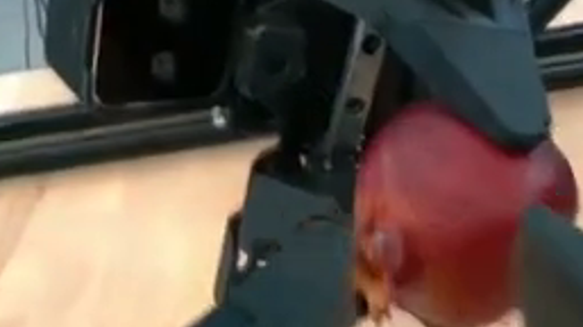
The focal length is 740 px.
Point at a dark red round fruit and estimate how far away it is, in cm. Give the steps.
Position in the image: (450, 189)
Edges: (425, 322), (484, 138)
Apparent span = sqrt((484 - 425)^2 + (322 - 138)^2) = 193 px
Physical span: about 3.8 cm
Distance from the camera = focal length * physical span / apparent span = 740 * 3.8 / 193 = 14.6 cm
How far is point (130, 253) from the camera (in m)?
0.518
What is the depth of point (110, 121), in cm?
63.2
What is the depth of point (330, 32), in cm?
21.0
